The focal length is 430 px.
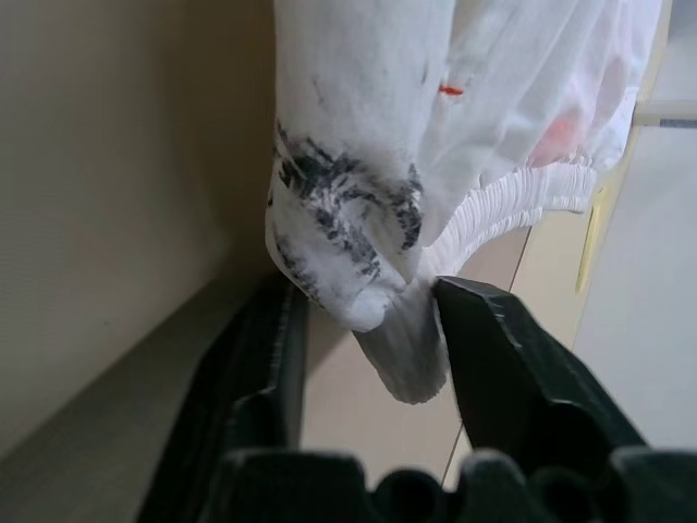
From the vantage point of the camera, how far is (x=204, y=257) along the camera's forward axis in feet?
0.259

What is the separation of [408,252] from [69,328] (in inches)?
2.20

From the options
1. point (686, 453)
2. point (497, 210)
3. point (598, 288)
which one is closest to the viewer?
point (686, 453)

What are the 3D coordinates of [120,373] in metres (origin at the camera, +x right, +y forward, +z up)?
(-0.038, 0.073, -0.020)

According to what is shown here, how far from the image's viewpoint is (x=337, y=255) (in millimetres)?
69

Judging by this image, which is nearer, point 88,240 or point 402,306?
point 88,240

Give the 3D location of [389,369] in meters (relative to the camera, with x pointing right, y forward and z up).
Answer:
(0.011, 0.095, -0.024)

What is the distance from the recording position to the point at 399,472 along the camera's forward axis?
0.063 metres

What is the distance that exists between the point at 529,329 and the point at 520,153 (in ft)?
0.195

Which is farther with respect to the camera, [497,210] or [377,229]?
[497,210]

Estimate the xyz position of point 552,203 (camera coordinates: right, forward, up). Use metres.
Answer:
(0.079, 0.160, 0.021)

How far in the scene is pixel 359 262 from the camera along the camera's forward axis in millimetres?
72

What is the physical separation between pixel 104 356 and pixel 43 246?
2.1cm

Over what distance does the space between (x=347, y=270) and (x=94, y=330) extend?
42 millimetres

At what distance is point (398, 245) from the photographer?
0.073 meters

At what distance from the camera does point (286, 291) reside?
76 mm

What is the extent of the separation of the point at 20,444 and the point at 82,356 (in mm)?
15

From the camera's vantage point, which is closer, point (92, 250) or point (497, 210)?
point (92, 250)

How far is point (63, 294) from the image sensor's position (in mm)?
64

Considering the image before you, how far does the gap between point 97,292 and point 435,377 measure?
72mm

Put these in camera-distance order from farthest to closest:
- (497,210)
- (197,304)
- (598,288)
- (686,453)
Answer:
(598,288) → (497,210) → (197,304) → (686,453)

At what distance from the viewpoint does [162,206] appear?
0.232ft

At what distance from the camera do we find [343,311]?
75 mm
